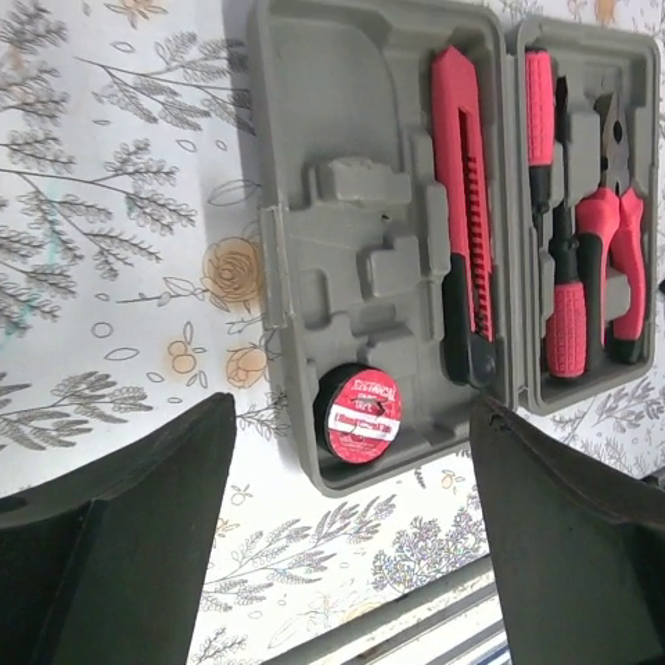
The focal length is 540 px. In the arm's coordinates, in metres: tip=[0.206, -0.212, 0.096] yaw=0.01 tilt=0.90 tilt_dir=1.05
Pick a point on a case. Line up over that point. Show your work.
Case: pixel (355, 236)
Going straight down, the gripper lands at: (237, 360)
Error right in the picture ≈ 0.050 m
Error up in the picture ≈ 0.051 m
Picture right, in the arm's axes = (cos(yaw), sin(yaw)) = (cos(0.01), sin(0.01)) = (1.000, 0.010)
Picture up, in the arm's axes = (-sin(yaw), cos(yaw)) = (-0.010, 1.000)
Move = error right × picture right + error up × picture up = 0.050 × (1.000, 0.010) + 0.051 × (-0.010, 1.000) = (0.049, 0.051) m
Goal = tip + move = (0.206, -0.212) + (0.049, 0.051) = (0.255, -0.161) m
Distance to move = √(0.049² + 0.051²) = 0.071 m
Lined up to begin with (within 0.02 m)? 0.071 ≥ 0.02, so no
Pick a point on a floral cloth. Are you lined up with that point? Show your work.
Floral cloth: pixel (90, 277)
Going straight down, the gripper lands at: (237, 360)
Error right in the picture ≈ -0.053 m
Error up in the picture ≈ 0.034 m
Picture right, in the arm's axes = (cos(yaw), sin(yaw)) = (cos(0.01), sin(0.01)) = (1.000, 0.010)
Picture up, in the arm's axes = (-sin(yaw), cos(yaw)) = (-0.010, 1.000)
Move = error right × picture right + error up × picture up = -0.053 × (1.000, 0.010) + 0.034 × (-0.010, 1.000) = (-0.053, 0.033) m
Goal = tip + move = (0.206, -0.212) + (-0.053, 0.033) = (0.153, -0.179) m
Distance to move = √((-0.053)² + 0.033²) = 0.062 m
Lined up (within 0.02 m)? 0.062 ≥ 0.02, so no
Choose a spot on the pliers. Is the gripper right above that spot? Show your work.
Pliers: pixel (611, 214)
Going straight down, the gripper lands at: (237, 360)
Error right in the picture ≈ 0.209 m
Error up in the picture ≈ 0.068 m
Picture right, in the arm's axes = (cos(yaw), sin(yaw)) = (cos(0.01), sin(0.01)) = (1.000, 0.010)
Picture up, in the arm's axes = (-sin(yaw), cos(yaw)) = (-0.010, 1.000)
Move = error right × picture right + error up × picture up = 0.209 × (1.000, 0.010) + 0.068 × (-0.010, 1.000) = (0.208, 0.070) m
Goal = tip + move = (0.206, -0.212) + (0.208, 0.070) = (0.414, -0.142) m
Distance to move = √(0.208² + 0.070²) = 0.219 m
Lined up (within 0.02 m)? 0.219 ≥ 0.02, so no
